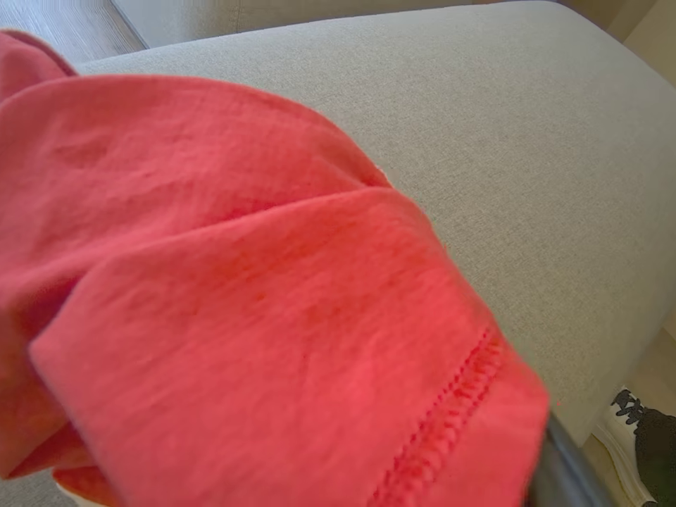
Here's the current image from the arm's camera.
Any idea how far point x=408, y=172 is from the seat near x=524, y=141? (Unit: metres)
~0.160 m.
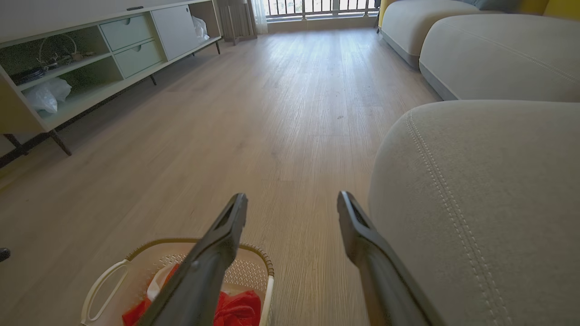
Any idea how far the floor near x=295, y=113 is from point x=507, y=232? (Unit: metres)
~1.050 m.
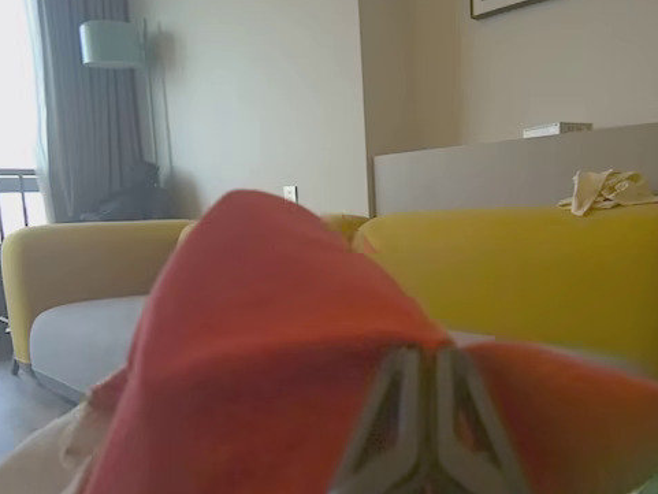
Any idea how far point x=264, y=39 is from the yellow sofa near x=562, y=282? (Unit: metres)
~1.874 m.
